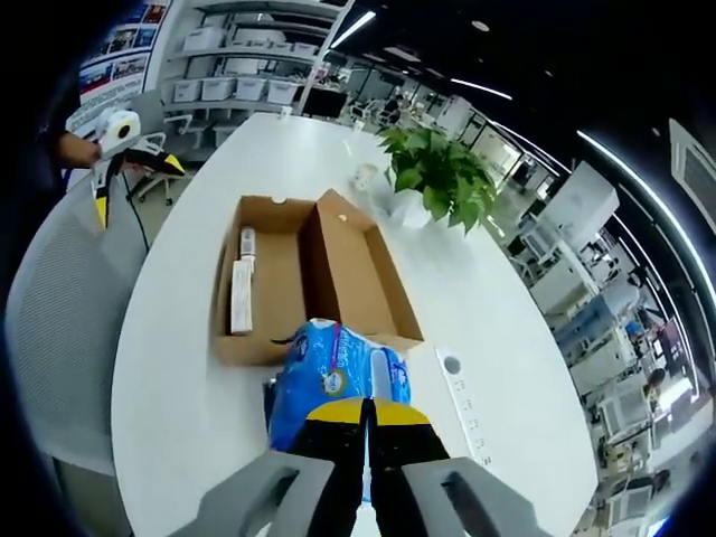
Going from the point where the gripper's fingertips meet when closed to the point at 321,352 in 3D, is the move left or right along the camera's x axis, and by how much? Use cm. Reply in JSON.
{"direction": "left", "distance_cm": 4.2}

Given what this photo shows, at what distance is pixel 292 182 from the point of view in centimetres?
62.8

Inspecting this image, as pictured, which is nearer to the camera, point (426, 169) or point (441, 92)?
point (426, 169)

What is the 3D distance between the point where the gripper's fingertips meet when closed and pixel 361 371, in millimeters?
20

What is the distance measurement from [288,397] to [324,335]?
50mm

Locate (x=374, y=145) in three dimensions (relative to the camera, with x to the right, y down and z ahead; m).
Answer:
(0.034, -0.864, 1.250)

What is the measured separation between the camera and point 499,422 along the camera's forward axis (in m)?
0.378

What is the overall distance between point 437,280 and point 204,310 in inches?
20.52

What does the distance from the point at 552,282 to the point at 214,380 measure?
10.698 ft

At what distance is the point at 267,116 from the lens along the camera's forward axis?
1057 millimetres

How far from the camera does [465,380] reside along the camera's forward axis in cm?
41.7

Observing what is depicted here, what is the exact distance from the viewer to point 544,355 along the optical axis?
59.0 centimetres

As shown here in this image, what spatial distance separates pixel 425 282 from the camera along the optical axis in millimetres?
559

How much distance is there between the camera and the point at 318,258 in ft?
1.279

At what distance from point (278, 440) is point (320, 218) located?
36.9 centimetres

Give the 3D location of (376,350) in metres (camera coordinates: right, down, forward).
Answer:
(0.005, 0.042, 0.155)

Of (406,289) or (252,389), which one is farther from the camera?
(406,289)

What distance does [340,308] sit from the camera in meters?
0.306

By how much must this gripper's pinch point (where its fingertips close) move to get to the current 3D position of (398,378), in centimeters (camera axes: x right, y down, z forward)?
(0.8, 0.4, 1.8)

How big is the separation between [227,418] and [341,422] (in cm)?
25.1

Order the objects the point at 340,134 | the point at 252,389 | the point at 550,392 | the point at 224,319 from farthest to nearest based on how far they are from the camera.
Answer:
1. the point at 340,134
2. the point at 550,392
3. the point at 252,389
4. the point at 224,319

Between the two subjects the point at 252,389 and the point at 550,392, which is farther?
the point at 550,392

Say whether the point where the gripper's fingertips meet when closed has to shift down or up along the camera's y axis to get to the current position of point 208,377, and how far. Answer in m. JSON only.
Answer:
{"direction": "down", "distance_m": 0.066}

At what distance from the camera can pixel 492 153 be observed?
5.161 meters

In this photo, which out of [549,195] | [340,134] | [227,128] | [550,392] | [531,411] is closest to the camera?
[531,411]

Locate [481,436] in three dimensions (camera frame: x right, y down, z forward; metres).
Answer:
(0.212, 0.280, 0.344)

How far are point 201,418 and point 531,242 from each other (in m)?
3.480
